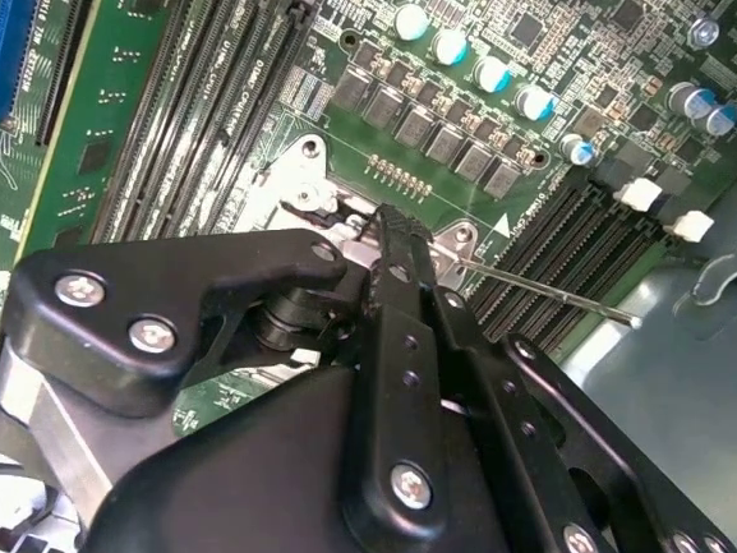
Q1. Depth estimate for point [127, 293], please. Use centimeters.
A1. About 7.2 cm from the camera.

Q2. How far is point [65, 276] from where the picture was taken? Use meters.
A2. 0.068 m.

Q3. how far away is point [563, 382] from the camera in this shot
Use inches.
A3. 4.5 in or so.

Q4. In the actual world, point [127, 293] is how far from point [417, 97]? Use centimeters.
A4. About 10.3 cm apart.

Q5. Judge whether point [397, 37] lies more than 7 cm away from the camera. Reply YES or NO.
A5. YES

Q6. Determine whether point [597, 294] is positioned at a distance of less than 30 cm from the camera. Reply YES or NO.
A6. YES

